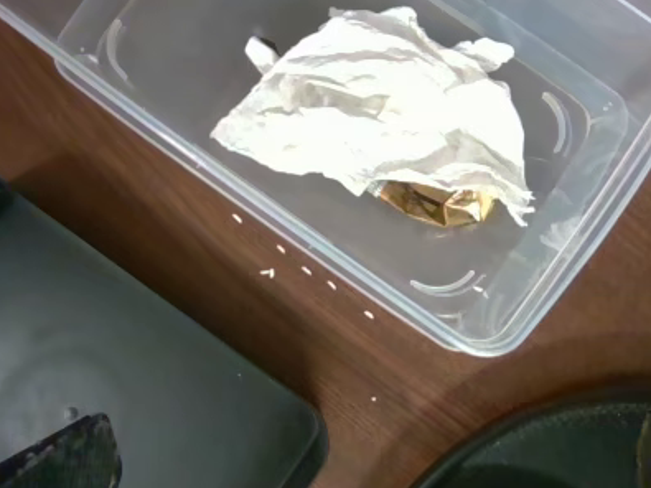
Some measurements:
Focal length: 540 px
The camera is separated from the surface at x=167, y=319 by 13.1 inches.
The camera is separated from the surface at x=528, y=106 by 12.9 inches.
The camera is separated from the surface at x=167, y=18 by 14.2 inches.
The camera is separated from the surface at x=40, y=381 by 13.1 inches.
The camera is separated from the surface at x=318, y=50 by 11.7 inches.
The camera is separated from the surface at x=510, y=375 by 12.2 inches.
